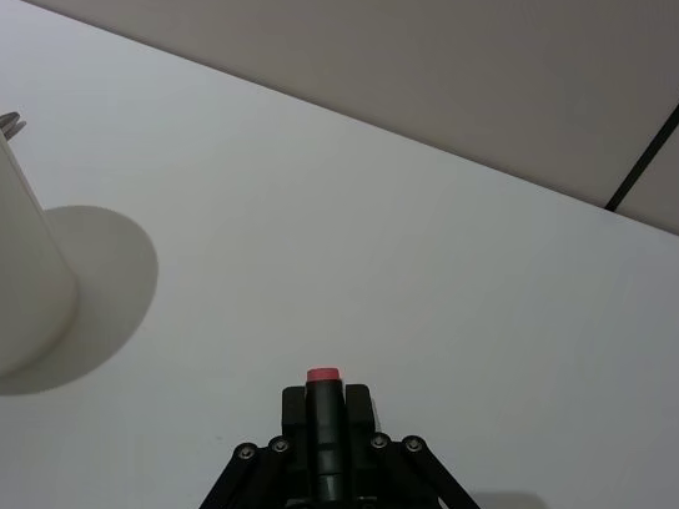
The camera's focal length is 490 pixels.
Distance of the dark red-tipped stick located at (321,386) from the lens?
A: 27 cm
B: 7 cm
C: 11 cm
D: 17 cm
-> D
Report the depth value at the point at (588,49).
A: 12 cm
B: 20 cm
C: 56 cm
D: 34 cm
-> B
Guess how far the point at (215,319) is from the lens.
A: 22 cm
B: 32 cm
-> A
The point at (69,30) further away than the point at (338,14)?
A: No
B: Yes
-> B
Judging from the image, how far is the dark red-tipped stick located at (321,386) from the point at (338,14)?
A: 12 cm
B: 18 cm
C: 27 cm
D: 39 cm
-> B
Please report the distance between the lens and the point at (478,250).
A: 94 cm
B: 24 cm
C: 48 cm
D: 12 cm
-> B
